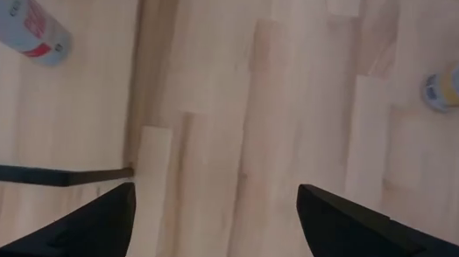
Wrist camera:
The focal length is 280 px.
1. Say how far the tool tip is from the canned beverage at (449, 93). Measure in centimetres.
37.0 centimetres.
